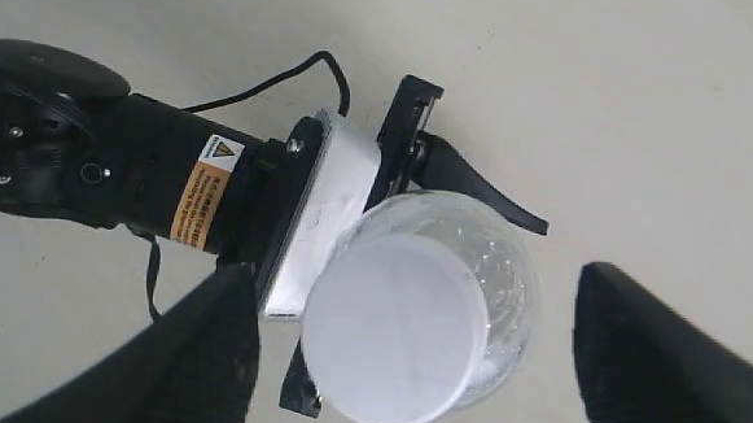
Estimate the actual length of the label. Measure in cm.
4.7 cm

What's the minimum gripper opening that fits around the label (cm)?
1.5 cm

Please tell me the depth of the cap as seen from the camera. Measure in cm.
12.3 cm

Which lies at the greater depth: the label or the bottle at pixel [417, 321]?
the label

